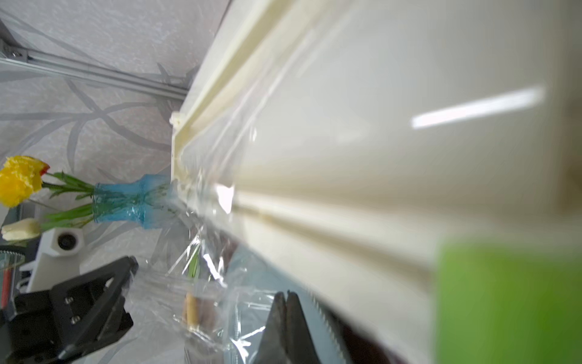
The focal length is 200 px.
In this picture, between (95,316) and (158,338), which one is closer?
(95,316)

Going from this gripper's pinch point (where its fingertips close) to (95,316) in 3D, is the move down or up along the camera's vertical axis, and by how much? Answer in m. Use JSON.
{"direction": "down", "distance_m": 0.073}

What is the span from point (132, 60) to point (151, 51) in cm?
7.0

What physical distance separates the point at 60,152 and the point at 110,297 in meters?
0.52

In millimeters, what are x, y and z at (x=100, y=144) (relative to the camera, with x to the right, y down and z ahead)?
(-502, -99, 556)

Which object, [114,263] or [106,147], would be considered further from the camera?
[106,147]

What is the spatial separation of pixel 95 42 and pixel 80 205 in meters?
0.34

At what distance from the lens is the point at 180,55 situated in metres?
0.51

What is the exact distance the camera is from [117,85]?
1.876 ft

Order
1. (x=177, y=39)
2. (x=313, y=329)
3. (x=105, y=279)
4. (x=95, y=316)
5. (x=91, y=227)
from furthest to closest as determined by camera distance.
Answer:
(x=91, y=227) → (x=177, y=39) → (x=105, y=279) → (x=95, y=316) → (x=313, y=329)

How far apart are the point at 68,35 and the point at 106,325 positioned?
1.856ft

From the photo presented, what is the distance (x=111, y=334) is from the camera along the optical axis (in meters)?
0.22

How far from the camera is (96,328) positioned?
0.21 metres

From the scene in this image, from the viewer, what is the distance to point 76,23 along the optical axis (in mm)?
411

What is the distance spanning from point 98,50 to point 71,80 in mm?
131

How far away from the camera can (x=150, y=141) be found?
61.9 centimetres

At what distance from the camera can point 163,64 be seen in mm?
541

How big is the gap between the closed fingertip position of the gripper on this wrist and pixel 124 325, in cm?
25.9

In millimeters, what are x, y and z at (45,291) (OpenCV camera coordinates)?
(-246, 104, 209)

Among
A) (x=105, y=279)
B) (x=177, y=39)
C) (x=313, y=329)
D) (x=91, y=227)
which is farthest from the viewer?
(x=91, y=227)

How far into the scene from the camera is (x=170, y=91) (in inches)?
24.89

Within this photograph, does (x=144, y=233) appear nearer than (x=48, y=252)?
No

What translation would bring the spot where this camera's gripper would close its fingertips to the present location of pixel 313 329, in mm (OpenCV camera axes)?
(15, 25, 18)

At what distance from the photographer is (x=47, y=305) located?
20.4cm

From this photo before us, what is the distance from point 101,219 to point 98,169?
0.660ft

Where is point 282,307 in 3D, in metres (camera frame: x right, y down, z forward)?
(-0.001, 0.046, 0.080)
